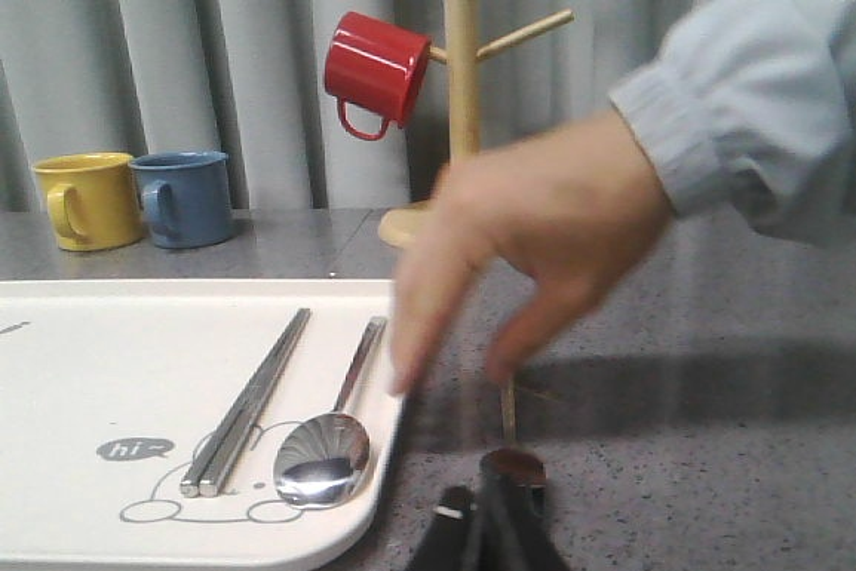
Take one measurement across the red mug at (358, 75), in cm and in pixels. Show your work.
Actual span ~ 7.3 cm
Opposite edges: (325, 64), (416, 94)
Span in the image = sqrt((416 - 325)**2 + (94 - 64)**2) = 96 px
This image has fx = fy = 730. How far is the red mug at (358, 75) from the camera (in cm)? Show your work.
Depth = focal length * actual span / span in the image = 730 * 7.3 / 96 = 55.5 cm
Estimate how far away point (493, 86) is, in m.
0.669
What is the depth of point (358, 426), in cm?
29.8
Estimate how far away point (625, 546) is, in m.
0.248
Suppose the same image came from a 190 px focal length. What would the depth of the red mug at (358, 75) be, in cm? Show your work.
Depth = focal length * actual span / span in the image = 190 * 7.3 / 96 = 14.4 cm
